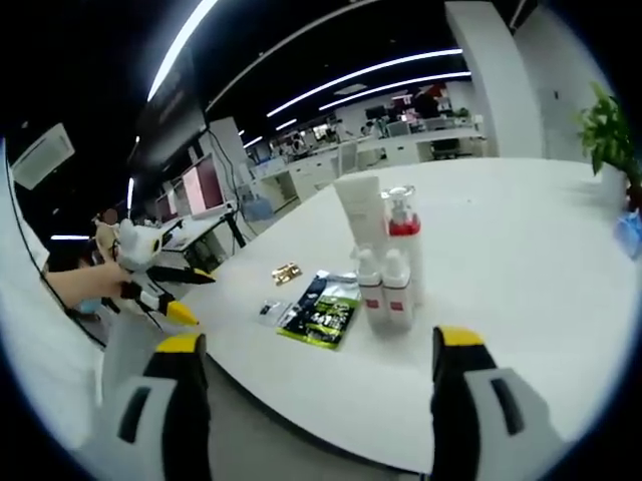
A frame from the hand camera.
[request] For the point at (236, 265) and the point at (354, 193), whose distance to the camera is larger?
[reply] point at (236, 265)
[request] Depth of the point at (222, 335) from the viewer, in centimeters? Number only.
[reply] 34.6
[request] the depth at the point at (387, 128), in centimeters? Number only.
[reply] 355.0
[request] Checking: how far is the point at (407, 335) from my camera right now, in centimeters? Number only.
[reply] 23.3
